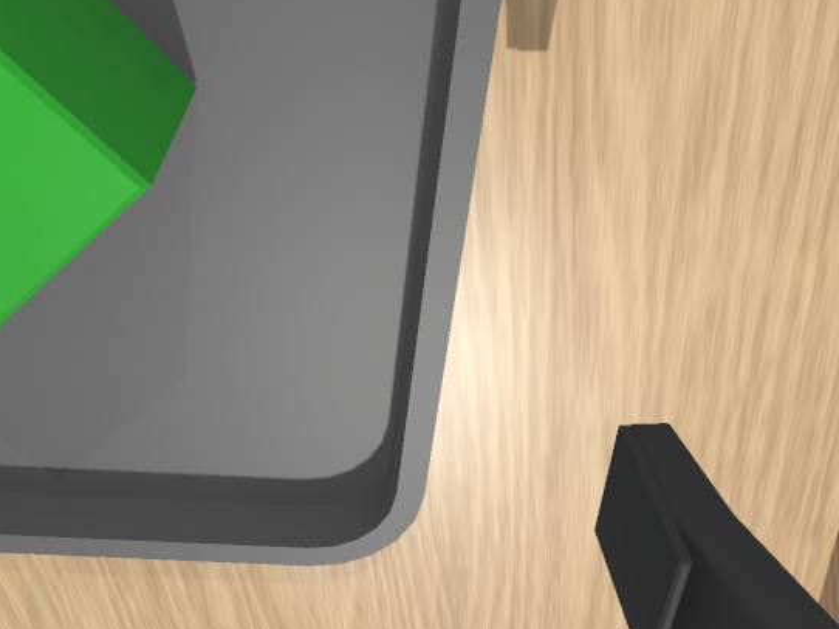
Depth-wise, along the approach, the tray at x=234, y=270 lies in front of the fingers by 0.062 meters.
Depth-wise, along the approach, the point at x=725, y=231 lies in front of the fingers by 0.063 meters.
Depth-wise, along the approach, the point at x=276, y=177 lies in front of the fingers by 0.061 meters.
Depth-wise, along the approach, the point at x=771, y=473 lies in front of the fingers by 0.063 meters.
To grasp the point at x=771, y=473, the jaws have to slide right.
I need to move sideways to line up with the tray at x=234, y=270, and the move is 0.009 meters left.
